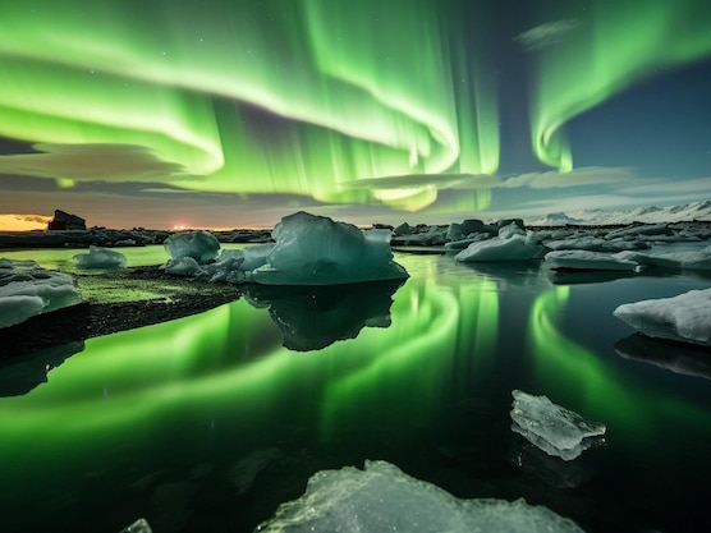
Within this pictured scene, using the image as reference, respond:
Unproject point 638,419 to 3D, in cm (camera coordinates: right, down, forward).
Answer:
(191, 104, 247)

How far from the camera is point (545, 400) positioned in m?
2.56

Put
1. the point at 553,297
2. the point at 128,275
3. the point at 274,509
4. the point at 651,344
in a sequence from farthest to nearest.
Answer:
the point at 128,275
the point at 553,297
the point at 651,344
the point at 274,509

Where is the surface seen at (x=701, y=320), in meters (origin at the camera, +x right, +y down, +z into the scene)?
(3.44, 0.54, 3.66)

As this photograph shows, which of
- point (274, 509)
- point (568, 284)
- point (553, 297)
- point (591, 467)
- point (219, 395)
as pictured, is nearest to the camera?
point (274, 509)

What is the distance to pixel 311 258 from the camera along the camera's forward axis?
31.5 ft

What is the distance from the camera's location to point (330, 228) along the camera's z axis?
9.14 m

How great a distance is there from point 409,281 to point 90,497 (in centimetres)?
942

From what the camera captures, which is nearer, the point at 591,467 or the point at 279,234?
the point at 591,467

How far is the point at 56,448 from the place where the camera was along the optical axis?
2.15m

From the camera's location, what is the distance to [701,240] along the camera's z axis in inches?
1212

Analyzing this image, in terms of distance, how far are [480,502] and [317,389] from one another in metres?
1.65

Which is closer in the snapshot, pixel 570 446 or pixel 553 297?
pixel 570 446

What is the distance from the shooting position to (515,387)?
9.87 feet

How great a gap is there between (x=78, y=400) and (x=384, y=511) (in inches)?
103

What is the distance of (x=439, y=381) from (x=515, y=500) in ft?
5.01

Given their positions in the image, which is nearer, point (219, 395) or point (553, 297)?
point (219, 395)

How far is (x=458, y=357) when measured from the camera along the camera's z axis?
12.6 ft

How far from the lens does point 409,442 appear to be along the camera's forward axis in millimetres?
2187

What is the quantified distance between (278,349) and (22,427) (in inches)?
88.8

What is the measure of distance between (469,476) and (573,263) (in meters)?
12.3

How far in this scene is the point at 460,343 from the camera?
4.36 m

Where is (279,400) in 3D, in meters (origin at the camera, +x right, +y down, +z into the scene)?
(-0.60, 1.05, 2.81)
